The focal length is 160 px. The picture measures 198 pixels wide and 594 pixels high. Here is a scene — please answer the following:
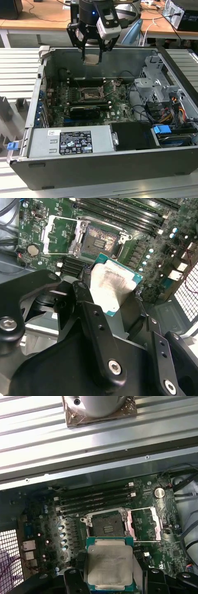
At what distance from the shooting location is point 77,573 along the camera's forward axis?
0.105m

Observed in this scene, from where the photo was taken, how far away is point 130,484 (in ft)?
1.028

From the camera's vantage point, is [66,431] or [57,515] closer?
[57,515]

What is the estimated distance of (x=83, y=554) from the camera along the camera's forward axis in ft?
0.500

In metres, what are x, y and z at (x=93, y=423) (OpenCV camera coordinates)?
(-0.012, -0.161, 0.367)

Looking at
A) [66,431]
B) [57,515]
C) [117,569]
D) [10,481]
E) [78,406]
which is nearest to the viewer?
[117,569]

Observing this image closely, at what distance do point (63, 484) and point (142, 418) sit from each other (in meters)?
0.232

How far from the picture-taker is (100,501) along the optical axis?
328mm

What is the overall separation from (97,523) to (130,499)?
8.1cm

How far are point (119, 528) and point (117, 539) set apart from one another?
0.531 ft

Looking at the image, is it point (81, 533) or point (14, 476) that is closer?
point (14, 476)

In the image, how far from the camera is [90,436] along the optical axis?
367 mm

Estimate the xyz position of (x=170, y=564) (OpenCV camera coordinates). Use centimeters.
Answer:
(14.1, 13.6, 31.4)

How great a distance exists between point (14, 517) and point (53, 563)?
0.122 meters

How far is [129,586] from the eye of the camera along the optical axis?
15.3cm

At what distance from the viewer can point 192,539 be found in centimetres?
33.1

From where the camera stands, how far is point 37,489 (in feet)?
0.908

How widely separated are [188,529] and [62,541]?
0.230 meters

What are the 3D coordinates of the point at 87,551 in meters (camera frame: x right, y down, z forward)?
(-0.010, 0.053, 0.154)

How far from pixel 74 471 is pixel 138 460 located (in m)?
0.073

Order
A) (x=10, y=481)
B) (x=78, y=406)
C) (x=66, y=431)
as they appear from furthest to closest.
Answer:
(x=66, y=431) → (x=78, y=406) → (x=10, y=481)

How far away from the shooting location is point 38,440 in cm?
37.0

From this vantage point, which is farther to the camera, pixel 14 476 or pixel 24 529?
pixel 24 529
